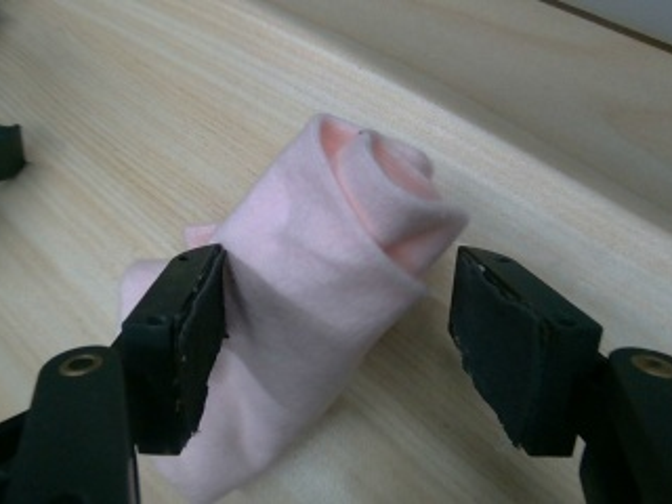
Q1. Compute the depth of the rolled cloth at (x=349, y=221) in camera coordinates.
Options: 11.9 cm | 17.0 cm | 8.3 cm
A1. 8.3 cm

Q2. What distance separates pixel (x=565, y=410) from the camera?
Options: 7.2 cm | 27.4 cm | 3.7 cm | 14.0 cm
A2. 7.2 cm

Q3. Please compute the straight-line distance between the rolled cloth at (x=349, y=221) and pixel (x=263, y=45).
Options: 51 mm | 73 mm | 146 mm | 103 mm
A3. 103 mm

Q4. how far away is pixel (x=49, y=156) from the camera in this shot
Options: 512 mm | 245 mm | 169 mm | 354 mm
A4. 169 mm

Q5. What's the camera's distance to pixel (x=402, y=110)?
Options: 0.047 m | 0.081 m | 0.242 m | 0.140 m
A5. 0.140 m

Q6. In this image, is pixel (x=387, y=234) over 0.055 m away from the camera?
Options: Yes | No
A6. Yes

